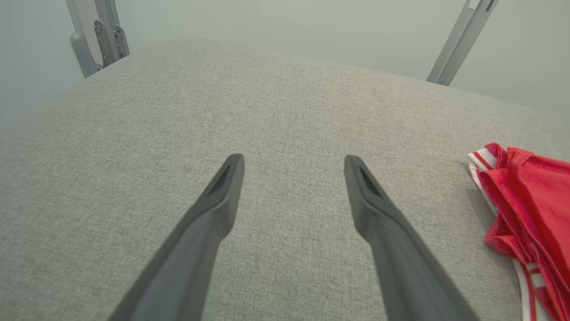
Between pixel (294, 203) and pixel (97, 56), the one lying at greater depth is pixel (97, 56).
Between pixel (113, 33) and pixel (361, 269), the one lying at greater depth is pixel (113, 33).
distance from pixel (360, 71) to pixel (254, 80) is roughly 7.4 inches
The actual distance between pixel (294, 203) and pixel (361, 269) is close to 2.6 inches.
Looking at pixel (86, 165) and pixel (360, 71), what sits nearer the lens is pixel (86, 165).
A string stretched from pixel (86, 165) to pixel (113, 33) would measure 31.0 inches.
